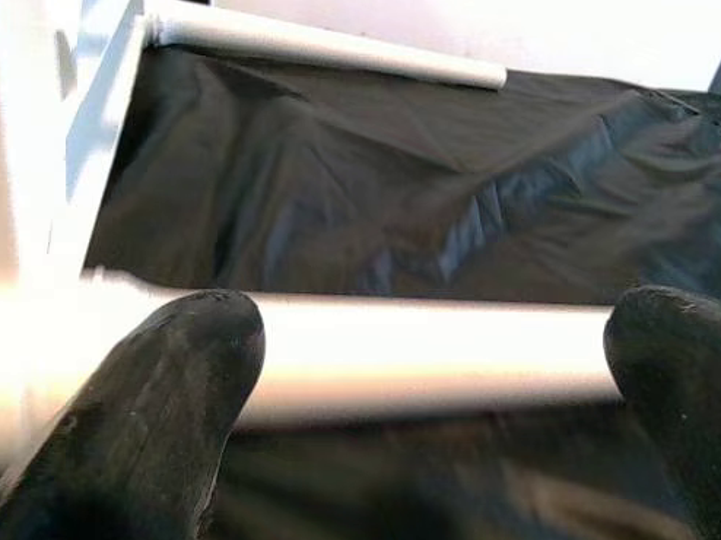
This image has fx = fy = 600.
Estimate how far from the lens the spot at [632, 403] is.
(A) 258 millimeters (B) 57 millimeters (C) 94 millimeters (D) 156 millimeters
C

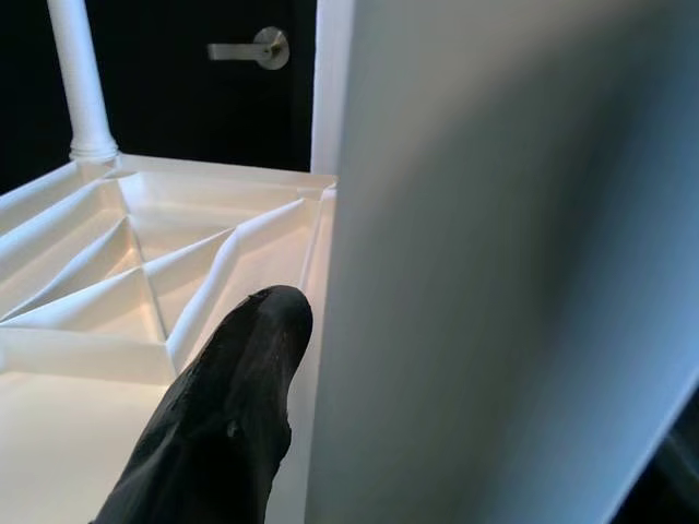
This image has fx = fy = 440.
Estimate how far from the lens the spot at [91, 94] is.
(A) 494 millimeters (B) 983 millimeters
A

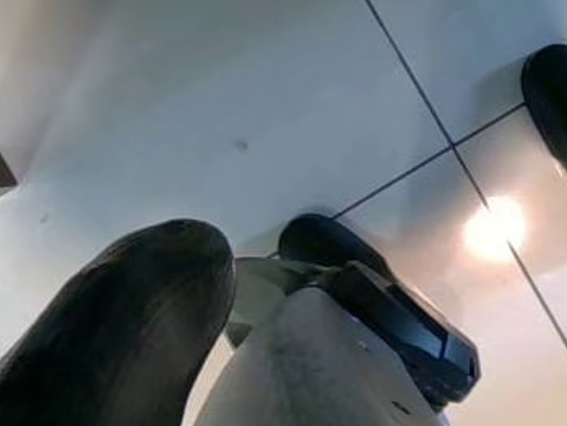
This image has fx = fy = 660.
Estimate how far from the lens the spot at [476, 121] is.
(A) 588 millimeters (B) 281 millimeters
A

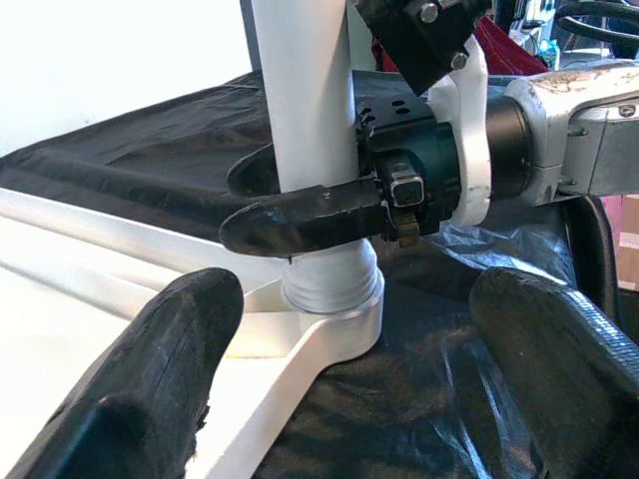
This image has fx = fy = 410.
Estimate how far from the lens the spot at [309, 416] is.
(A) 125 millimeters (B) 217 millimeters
B

